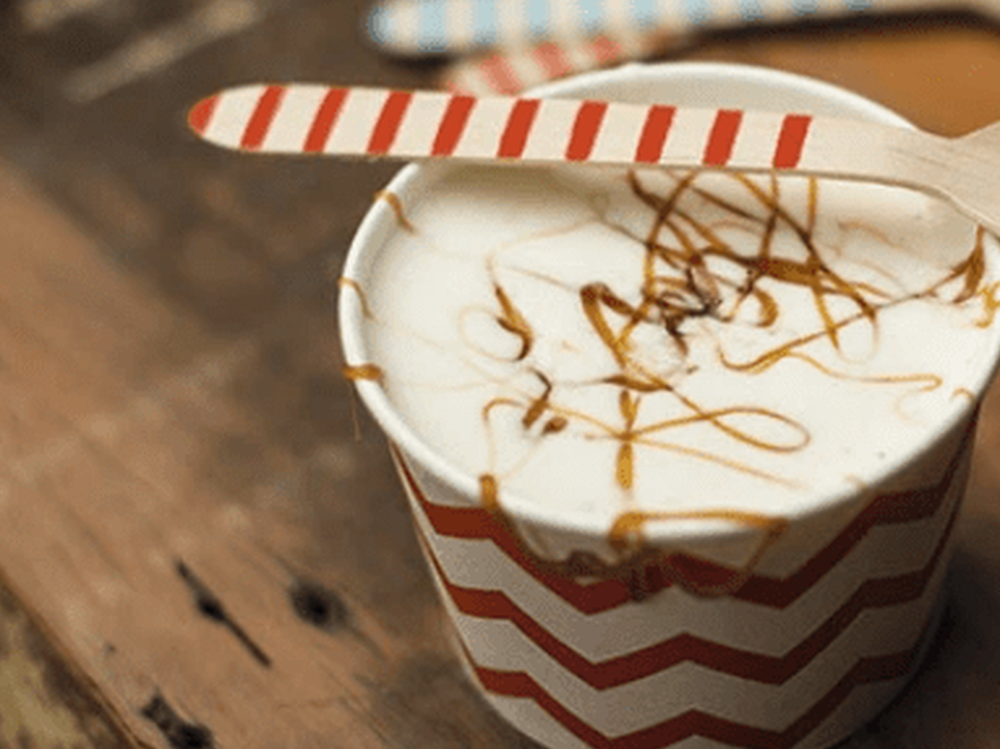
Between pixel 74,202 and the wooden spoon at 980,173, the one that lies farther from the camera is pixel 74,202.
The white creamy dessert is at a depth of 38.9 cm.
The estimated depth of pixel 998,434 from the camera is 45.7 cm.
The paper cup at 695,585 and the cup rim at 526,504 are 2.6 cm apart.
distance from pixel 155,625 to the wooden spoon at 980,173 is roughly 14.9 cm
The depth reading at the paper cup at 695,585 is 36.4 cm.
